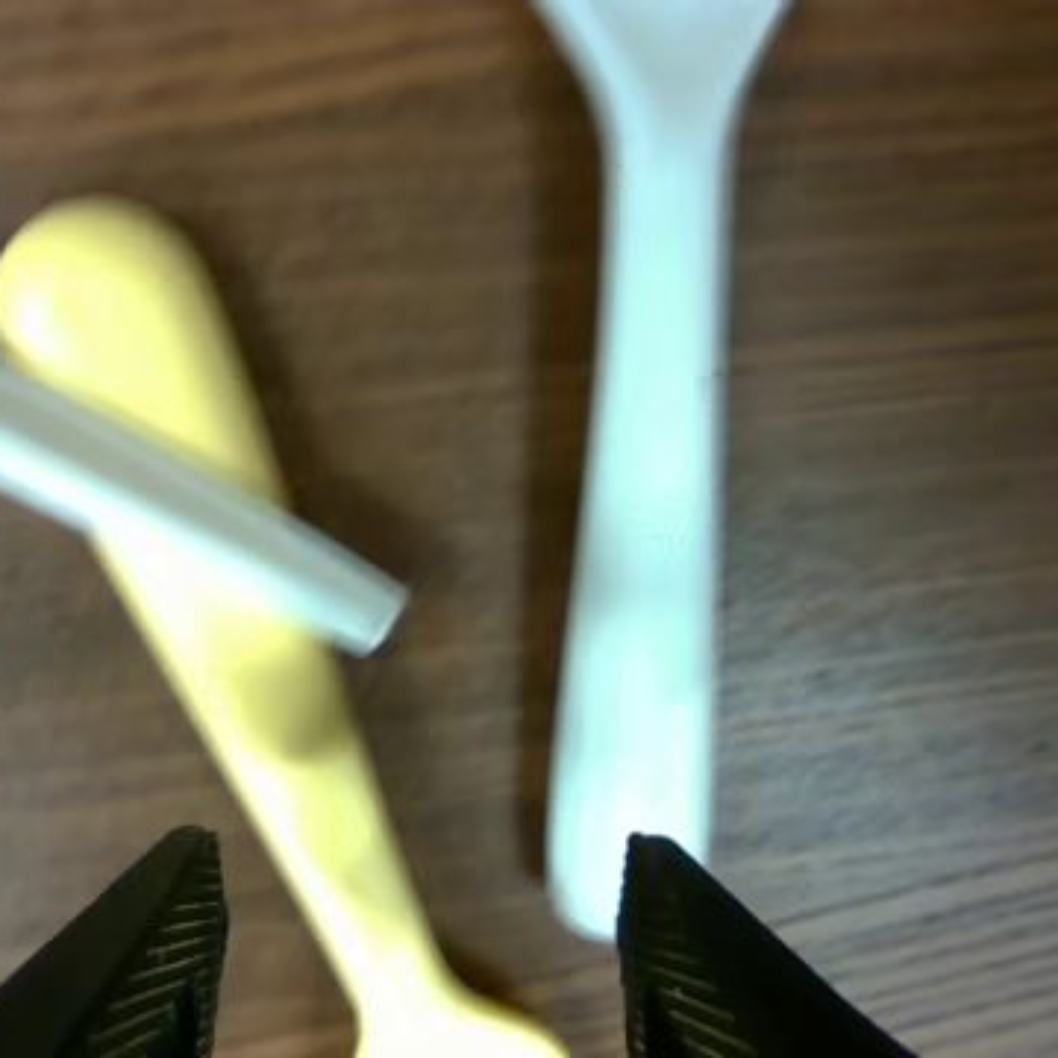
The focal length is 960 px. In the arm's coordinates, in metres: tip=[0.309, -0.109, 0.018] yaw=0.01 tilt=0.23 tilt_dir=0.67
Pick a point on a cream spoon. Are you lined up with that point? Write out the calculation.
Cream spoon: pixel (260, 662)
Going straight down, the gripper lands at: (378, 727)
Error right in the image ≈ -0.015 m
Error up in the image ≈ 0.015 m
Image right, in the arm's axes = (cos(yaw), sin(yaw)) = (cos(0.01), sin(0.01)) = (1.000, 0.010)
Image up, in the arm's axes = (-sin(yaw), cos(yaw)) = (-0.010, 1.000)
Move = error right * image right + error up * image up = -0.015 * (1.000, 0.010) + 0.015 * (-0.010, 1.000) = (-0.015, 0.015) m
New position = tip + move = (0.309, -0.109) + (-0.015, 0.015) = (0.294, -0.094) m
Length of the move = sqrt((-0.015)^2 + 0.015^2) = 0.021 m
Lined up (within 0.02 m)? 0.021 >= 0.02, so no
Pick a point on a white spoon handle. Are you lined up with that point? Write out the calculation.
White spoon handle: pixel (645, 589)
Going straight down, the gripper lands at: (378, 727)
Error right in the image ≈ 0.033 m
Error up in the image ≈ 0.020 m
Image right, in the arm's axes = (cos(yaw), sin(yaw)) = (cos(0.01), sin(0.01)) = (1.000, 0.010)
Image up, in the arm's axes = (-sin(yaw), cos(yaw)) = (-0.010, 1.000)
Move = error right * image right + error up * image up = 0.033 * (1.000, 0.010) + 0.020 * (-0.010, 1.000) = (0.033, 0.020) m
New position = tip + move = (0.309, -0.109) + (0.033, 0.020) = (0.342, -0.089) m
Length of the move = sqrt(0.033^2 + 0.020^2) = 0.039 m
Lined up (within 0.02 m)? 0.039 >= 0.02, so no
